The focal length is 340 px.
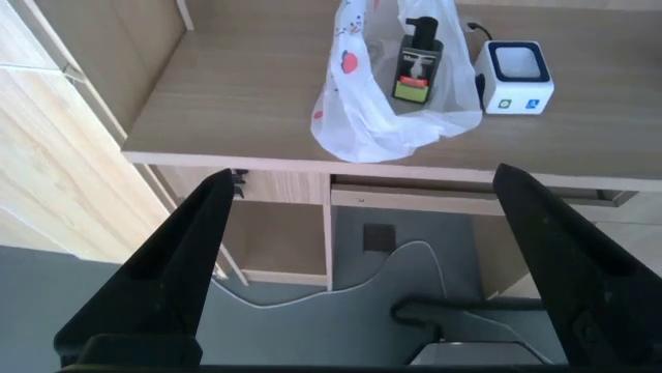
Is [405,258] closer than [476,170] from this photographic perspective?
No

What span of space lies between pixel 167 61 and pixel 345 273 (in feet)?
2.666

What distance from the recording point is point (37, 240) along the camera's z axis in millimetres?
1053

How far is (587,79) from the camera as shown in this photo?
632 millimetres

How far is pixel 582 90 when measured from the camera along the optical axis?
0.613m

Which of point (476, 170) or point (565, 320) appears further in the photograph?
point (476, 170)

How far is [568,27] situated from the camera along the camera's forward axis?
73.0 cm

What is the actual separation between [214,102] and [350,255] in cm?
76.4

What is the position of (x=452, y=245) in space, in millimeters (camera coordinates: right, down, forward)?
(434, 173, 1218)

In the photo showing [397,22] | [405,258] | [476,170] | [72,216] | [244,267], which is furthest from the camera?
[405,258]

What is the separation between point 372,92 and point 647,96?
54.2cm

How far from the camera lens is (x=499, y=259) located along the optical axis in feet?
3.360

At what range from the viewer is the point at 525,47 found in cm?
57.0

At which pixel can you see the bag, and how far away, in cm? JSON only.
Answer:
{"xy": [362, 114], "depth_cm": 44.2}

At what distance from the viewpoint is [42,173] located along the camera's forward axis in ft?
2.244

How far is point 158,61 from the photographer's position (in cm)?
63.7

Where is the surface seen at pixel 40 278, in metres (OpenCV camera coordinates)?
(-0.997, 0.281, 1.188)

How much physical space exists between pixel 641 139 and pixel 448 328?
29.25 inches
